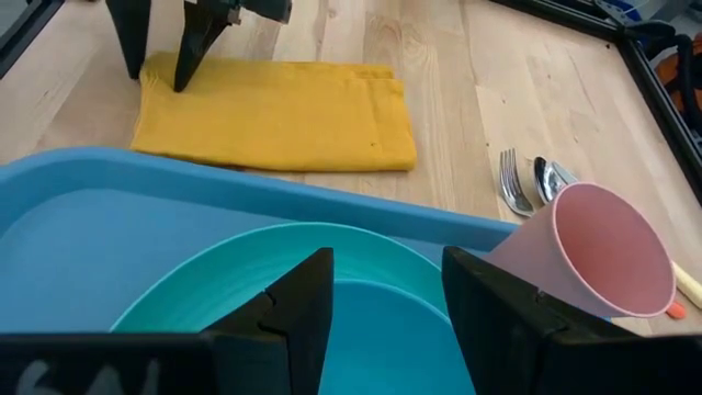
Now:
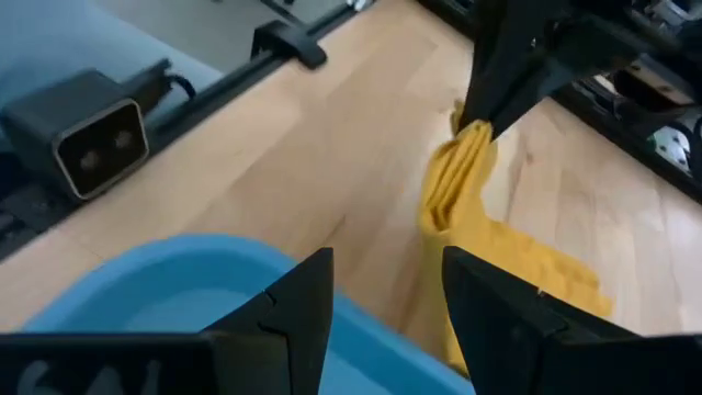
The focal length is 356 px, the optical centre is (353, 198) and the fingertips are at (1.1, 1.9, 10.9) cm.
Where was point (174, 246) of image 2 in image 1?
[22, 169]
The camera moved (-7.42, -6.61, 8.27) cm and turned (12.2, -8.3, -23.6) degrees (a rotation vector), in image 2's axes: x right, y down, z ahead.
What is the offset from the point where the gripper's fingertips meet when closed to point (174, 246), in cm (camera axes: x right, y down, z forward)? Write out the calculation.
Match in image 1: (22, 169)
Lens distortion: small
With the camera's turn undone = (22, 169) rotated by (-12.2, 8.3, 23.6) degrees = (132, 138)
Shift in y = 138 - 246 = -108 px
Pixels from centre = 138 - 198 = -60 px
Depth = (focal length × move down - pixels from centre × move ahead) / shift = (356 × (-6.61) - (-60) × 8.27) / (-108) = (-2353.16 - (-496.2)) / (-108) = -1856.96 / (-108) = 17.2 cm
Right of the camera = (x - centre x) × depth / focal length = (174 - 353) × 17.2 / 356 = -8.6 cm
Down from the camera = (y - centre y) × depth / focal length = (246 - 198) × 17.2 / 356 = 2.3 cm
From the fingertips = (right, down, depth) - fingertips = (-8.6, 2.3, 17.2) - (1.1, 1.9, 10.9) = (-9.7, 0.4, 6.3) cm
Would closing now pinch that exact spot? no
